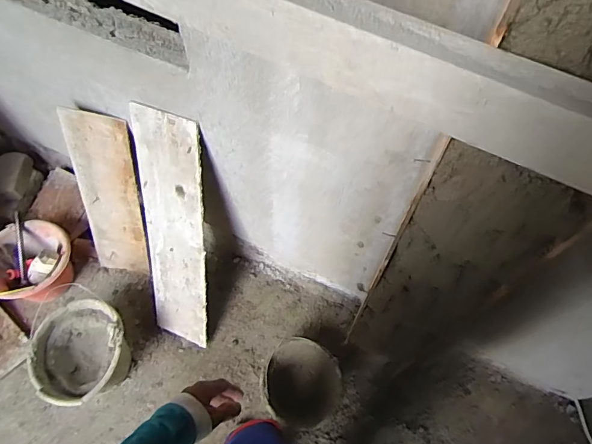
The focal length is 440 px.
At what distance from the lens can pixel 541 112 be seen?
0.344 m

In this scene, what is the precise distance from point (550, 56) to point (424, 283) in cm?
48.6

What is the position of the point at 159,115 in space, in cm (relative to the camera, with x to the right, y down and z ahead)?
(-31.5, -24.5, 101.7)

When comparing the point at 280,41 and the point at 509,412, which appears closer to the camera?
the point at 280,41

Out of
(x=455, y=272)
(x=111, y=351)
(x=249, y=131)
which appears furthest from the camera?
(x=111, y=351)

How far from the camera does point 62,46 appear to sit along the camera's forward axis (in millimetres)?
1003

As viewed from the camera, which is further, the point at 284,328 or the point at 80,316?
the point at 284,328

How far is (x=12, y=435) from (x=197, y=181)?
1023mm

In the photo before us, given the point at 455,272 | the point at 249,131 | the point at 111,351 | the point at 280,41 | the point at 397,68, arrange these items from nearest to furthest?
the point at 397,68 → the point at 280,41 → the point at 455,272 → the point at 249,131 → the point at 111,351

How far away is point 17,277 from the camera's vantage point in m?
1.393

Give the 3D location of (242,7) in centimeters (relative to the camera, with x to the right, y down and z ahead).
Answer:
(-5.0, -20.0, 41.3)

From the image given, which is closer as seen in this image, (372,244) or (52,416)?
(372,244)

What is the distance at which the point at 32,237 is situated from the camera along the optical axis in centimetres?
143.3

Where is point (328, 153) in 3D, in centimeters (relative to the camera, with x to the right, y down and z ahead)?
(6.4, -13.5, 86.4)

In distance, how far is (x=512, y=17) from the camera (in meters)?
0.340

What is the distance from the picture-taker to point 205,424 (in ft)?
1.925

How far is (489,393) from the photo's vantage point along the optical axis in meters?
1.470

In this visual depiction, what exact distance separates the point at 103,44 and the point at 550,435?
1.684 metres

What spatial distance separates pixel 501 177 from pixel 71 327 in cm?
129.7

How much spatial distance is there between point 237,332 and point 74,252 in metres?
0.617

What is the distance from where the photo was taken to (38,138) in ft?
5.017

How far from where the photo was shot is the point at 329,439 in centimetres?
141.1

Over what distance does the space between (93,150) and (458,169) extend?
98.7 centimetres
